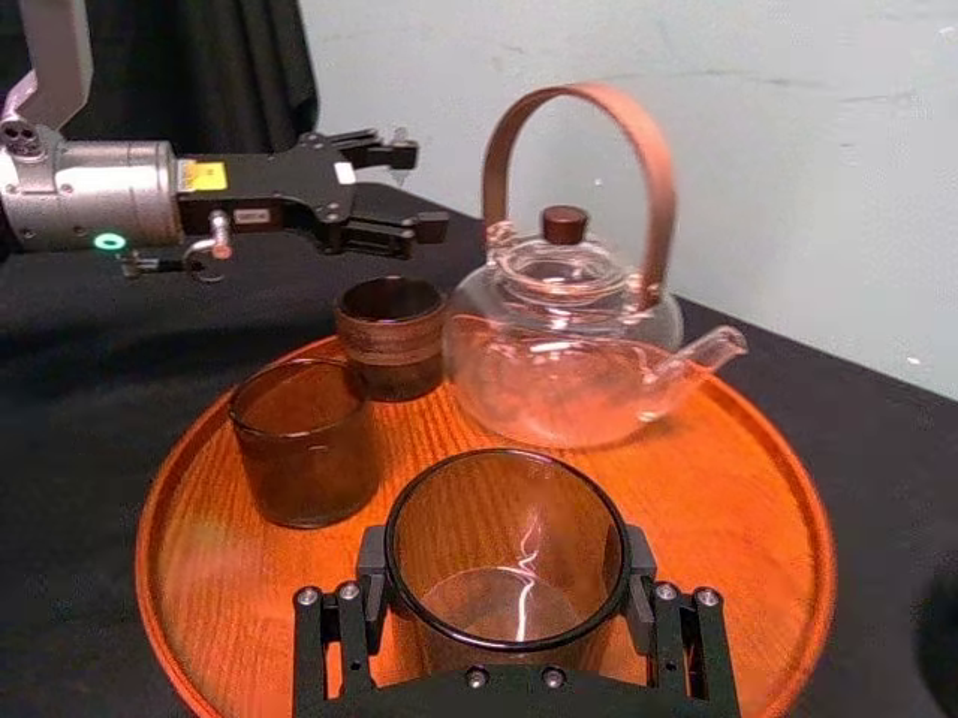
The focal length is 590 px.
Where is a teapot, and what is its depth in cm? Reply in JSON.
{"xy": [563, 355], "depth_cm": 31.3}
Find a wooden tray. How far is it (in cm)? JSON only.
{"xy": [720, 494], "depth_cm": 31.0}
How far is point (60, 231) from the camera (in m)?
0.31
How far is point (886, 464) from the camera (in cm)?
33.4
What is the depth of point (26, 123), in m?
0.27
